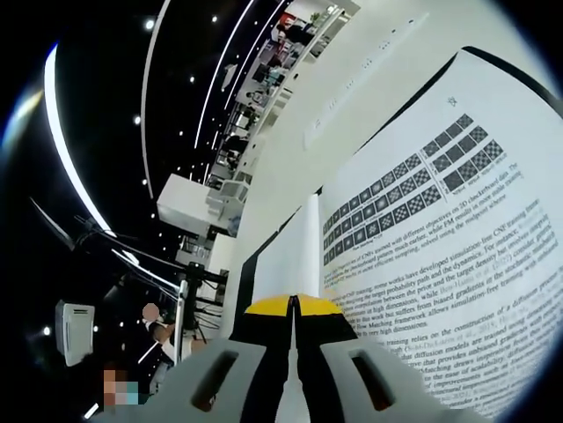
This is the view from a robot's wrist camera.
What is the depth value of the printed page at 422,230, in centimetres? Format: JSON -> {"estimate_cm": 6.7}
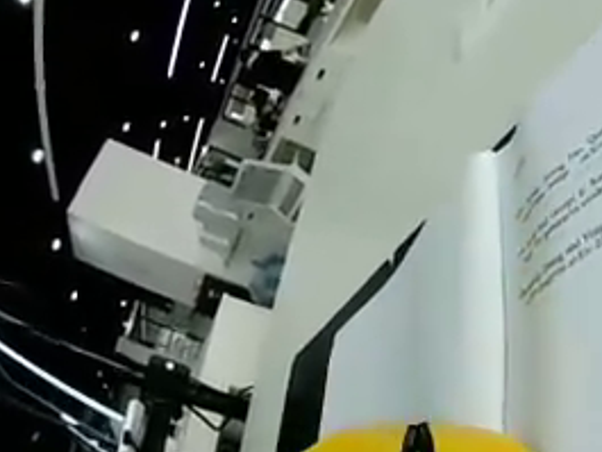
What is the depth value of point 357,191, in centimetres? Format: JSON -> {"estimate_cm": 41.1}
